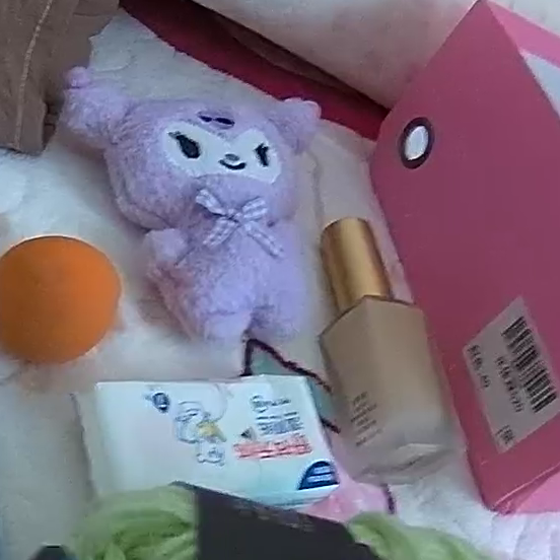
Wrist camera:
Viewed from the camera, which direction does the purple plush move if it trades places with the foundation bottle at column 381, row 360: right or left? right
Were the wrist camera rolled upside down about its lens axis, would the foundation bottle at column 381, row 360 show up to the left or right of the purple plush? left
If pixel rows were numbered from the bottom of the photo upward, which of the foundation bottle at column 381, row 360 or the purple plush would sit on a lower-numbered row? the foundation bottle
In pixel coordinates with the origin at the top-left and y increasing downward, which has the smaller y value: the foundation bottle at column 381, row 360 or the purple plush? the purple plush
